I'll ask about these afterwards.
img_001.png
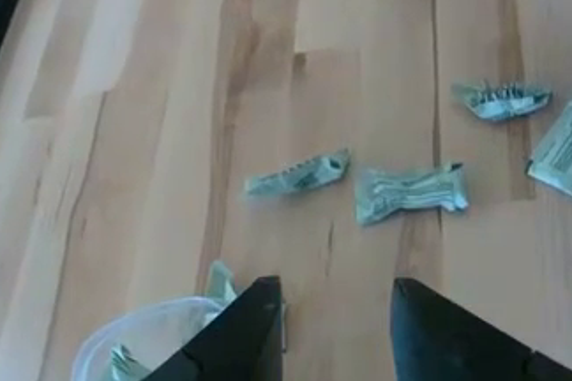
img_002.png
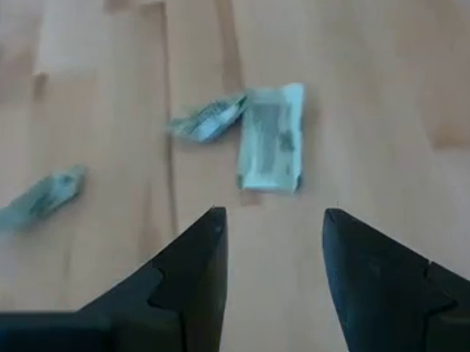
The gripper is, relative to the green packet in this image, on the right.
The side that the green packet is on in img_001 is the right.
